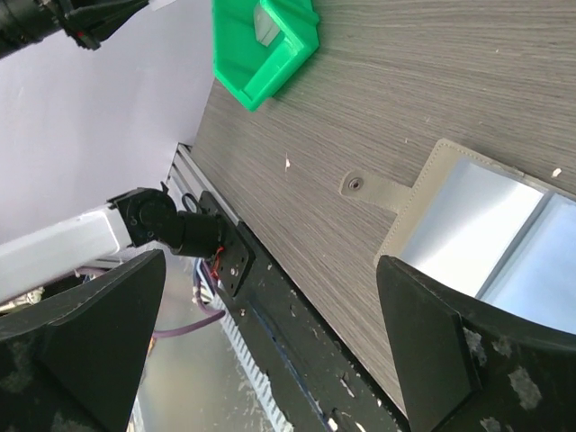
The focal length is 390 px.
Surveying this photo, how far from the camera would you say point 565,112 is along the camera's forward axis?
227 mm

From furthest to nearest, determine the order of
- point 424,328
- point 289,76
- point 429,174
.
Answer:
point 289,76
point 429,174
point 424,328

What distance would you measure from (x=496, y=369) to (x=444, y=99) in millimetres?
263

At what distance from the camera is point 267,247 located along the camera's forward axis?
464 mm

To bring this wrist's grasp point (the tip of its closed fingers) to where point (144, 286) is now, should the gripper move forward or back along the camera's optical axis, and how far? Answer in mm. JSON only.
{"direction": "back", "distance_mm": 22}

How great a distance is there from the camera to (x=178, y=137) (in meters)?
0.78

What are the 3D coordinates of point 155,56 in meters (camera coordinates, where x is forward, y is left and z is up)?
(0.681, 0.236, 0.284)

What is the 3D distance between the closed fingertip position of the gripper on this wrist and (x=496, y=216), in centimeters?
15.7

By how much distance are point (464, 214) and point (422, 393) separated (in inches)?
6.16

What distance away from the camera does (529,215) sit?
0.725 feet

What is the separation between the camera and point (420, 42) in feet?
1.05

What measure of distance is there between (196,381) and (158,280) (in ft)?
1.55

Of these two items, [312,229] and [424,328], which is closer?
[424,328]

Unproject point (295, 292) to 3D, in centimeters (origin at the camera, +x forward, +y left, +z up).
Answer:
(40.9, -0.8, -8.0)

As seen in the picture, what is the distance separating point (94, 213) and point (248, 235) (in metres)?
0.18

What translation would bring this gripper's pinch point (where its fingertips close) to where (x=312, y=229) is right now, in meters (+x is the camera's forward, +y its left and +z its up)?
(0.249, -0.033, 0.003)

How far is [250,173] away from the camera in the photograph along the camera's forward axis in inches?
20.66

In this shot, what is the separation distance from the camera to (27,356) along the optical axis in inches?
2.63

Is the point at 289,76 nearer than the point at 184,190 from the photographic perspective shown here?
Yes

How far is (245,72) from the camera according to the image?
1.591ft

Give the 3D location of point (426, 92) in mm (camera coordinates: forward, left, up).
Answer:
(309, -108, 98)

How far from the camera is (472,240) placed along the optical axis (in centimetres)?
24.0

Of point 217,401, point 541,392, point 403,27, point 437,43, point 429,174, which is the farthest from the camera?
point 217,401

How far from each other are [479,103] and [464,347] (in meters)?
0.24

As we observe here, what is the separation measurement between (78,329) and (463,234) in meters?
0.22

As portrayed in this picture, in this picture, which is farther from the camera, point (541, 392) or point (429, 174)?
point (429, 174)

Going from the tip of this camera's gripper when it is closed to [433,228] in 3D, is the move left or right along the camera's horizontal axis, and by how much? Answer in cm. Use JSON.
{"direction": "right", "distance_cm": 9.8}
